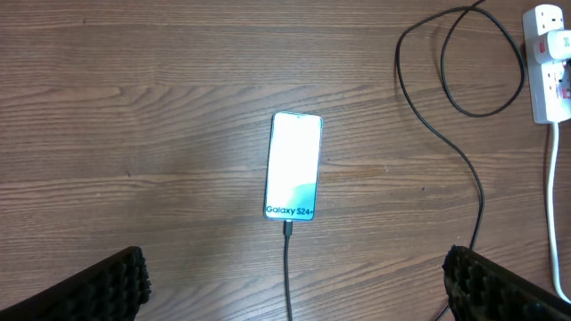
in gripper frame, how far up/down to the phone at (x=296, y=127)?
Down by 7.5 cm.
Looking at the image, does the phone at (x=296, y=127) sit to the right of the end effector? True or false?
True.
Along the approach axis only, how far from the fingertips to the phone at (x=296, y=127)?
34.2 cm.
